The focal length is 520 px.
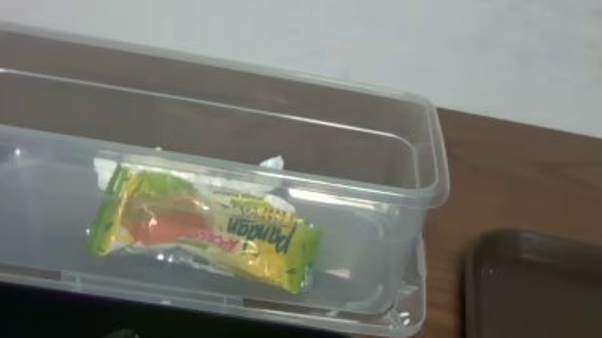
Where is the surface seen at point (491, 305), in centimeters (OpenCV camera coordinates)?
(12.6, 9.1, 32.5)

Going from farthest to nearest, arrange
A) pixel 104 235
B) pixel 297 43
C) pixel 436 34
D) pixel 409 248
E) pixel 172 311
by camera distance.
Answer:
pixel 297 43 > pixel 436 34 > pixel 104 235 > pixel 409 248 > pixel 172 311

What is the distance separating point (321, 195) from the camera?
257 millimetres

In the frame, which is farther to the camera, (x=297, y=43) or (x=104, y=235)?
(x=297, y=43)

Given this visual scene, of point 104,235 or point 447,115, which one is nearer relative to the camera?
point 104,235

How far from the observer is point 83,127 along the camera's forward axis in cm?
41.0

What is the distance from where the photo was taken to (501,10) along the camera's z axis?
1.761ft

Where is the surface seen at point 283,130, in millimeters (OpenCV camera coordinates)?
(-11, -28, 384)

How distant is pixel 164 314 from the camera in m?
0.255

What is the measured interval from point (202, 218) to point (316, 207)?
0.062 metres

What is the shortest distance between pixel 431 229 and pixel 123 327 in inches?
9.18

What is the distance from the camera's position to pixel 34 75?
1.282 feet

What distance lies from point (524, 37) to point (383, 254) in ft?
1.273

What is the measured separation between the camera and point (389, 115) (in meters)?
0.360

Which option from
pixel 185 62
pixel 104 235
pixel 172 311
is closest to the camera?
pixel 172 311

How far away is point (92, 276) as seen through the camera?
0.317m

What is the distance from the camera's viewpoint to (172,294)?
0.313 m

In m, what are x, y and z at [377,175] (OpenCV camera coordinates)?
(0.058, 0.005, 0.385)

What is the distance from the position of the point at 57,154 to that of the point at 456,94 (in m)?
0.449

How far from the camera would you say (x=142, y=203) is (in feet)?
0.925

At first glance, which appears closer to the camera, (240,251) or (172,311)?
(172,311)

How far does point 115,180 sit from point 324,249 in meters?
0.112

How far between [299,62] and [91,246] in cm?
37.1
